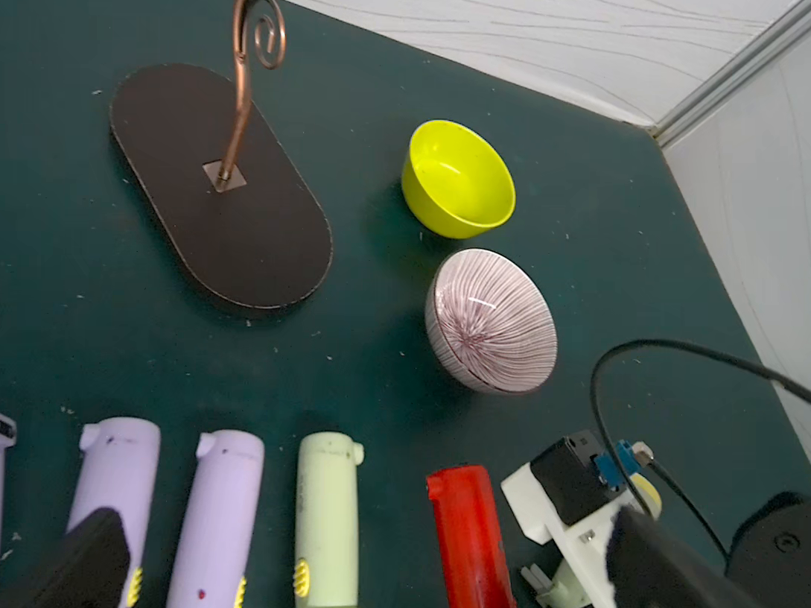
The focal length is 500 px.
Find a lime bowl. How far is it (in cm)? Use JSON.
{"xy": [456, 181], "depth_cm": 50.4}
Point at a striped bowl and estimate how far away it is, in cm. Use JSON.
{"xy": [486, 308], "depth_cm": 42.9}
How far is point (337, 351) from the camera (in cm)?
37.3
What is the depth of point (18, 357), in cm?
28.5
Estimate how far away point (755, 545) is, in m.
0.155
